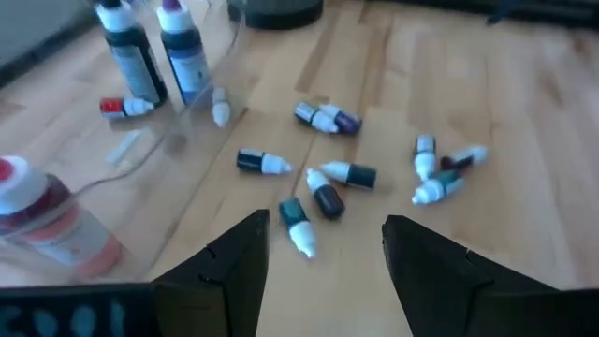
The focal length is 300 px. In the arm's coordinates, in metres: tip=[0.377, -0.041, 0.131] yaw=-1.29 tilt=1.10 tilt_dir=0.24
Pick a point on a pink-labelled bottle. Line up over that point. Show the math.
Pink-labelled bottle: at (44, 219)
Where the gripper would land: (304, 325)
Offset right in the image ~ -0.145 m
Offset up in the image ~ 0.029 m
Image right, in the arm's axes = (cos(yaw), sin(yaw)) = (cos(-1.29), sin(-1.29)) = (0.277, -0.961)
Image up, in the arm's axes = (-sin(yaw), cos(yaw)) = (0.961, 0.277)
Move = offset right * image right + offset up * image up = -0.145 * (0.277, -0.961) + 0.029 * (0.961, 0.277) = (-0.012, 0.147) m
New position = tip + move = (0.377, -0.041) + (-0.012, 0.147) = (0.365, 0.106) m
Length of the move = sqrt((-0.012)**2 + 0.147**2) = 0.147 m
Lined up to begin with (within 0.02 m)? 0.147 >= 0.02, so no
